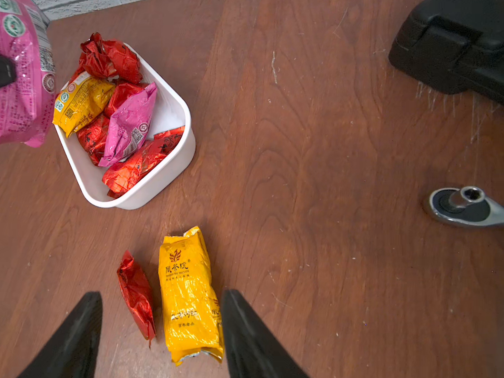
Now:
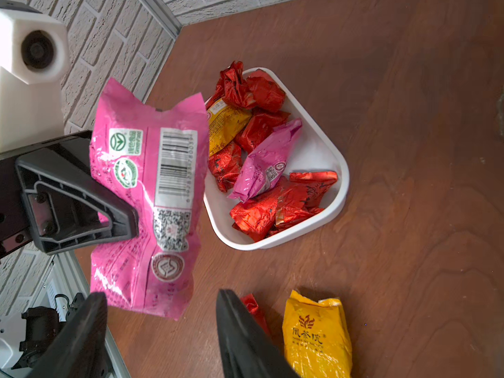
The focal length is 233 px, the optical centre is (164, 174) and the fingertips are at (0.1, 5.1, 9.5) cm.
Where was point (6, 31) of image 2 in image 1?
out of view
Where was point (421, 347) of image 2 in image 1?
[255, 243]
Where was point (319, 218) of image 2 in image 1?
[172, 155]
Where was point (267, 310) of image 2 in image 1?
[146, 266]
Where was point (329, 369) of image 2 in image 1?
[195, 288]
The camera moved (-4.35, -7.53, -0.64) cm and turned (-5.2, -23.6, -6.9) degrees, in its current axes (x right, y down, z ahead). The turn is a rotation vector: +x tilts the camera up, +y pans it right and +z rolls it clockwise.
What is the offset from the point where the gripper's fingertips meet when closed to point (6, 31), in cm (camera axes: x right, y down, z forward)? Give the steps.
In image 1: out of view, so can't triangulate
Estimated depth ~ 12.2 cm
Right of the camera ~ -8.3 cm
Down from the camera ~ -7.0 cm
Offset = (right, down, depth) - fingertips = (-8.3, -7.0, 12.2) - (0.1, 5.1, 9.5) = (-8.4, -12.1, 2.7) cm
Is that point where the fingertips would close? no
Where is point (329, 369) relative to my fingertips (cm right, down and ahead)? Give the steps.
In image 1: (195, 288)
Lens distortion: small
Corrected for the turn = (195, 288) rotated by (5.2, 23.6, 6.9) degrees = (285, 286)
Parallax in y = 286 - 369 = -83 px
Pixels from centre = 286 - 174 = 112 px
Depth = (focal length * move down - pixels from centre * move ahead) / parallax = (233 * (-7.53) - 112 * (-0.64)) / (-83) = (-1754.49 - (-71.68)) / (-83) = -1682.81 / (-83) = 20.3 cm
Right of the camera ~ 14.5 cm
Down from the camera ~ 16.0 cm
Offset = (right, down, depth) - fingertips = (14.5, 16.0, 20.3) - (0.1, 5.1, 9.5) = (14.4, 10.9, 10.8) cm
Is that point where the fingertips would close? no
